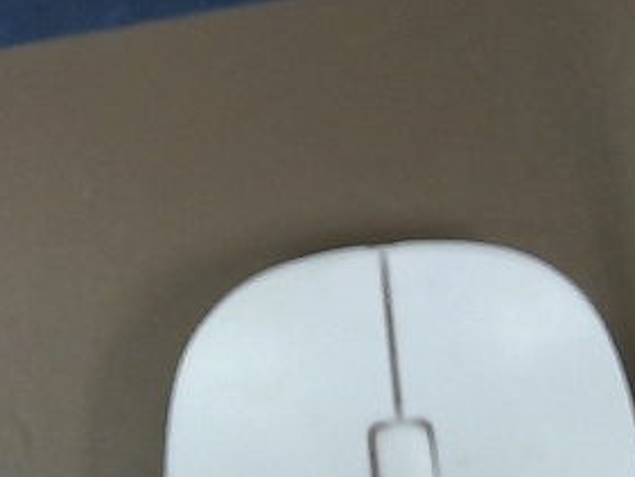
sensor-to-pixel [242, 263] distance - 6 inches
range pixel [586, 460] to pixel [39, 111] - 3 inches
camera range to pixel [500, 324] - 5 inches
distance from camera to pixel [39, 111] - 6 inches
